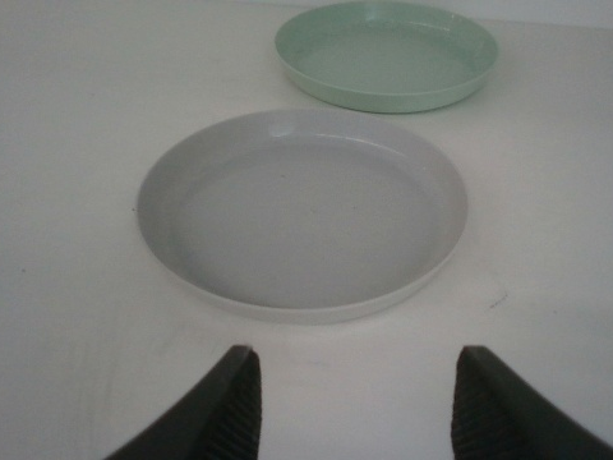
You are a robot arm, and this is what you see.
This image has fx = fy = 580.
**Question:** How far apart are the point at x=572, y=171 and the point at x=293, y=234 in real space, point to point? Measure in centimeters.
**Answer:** Approximately 19.1cm.

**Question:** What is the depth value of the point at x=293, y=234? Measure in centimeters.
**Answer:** Approximately 33.0cm.

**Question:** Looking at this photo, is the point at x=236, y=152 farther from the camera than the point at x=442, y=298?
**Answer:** Yes.

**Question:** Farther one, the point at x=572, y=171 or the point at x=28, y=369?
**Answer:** The point at x=572, y=171.

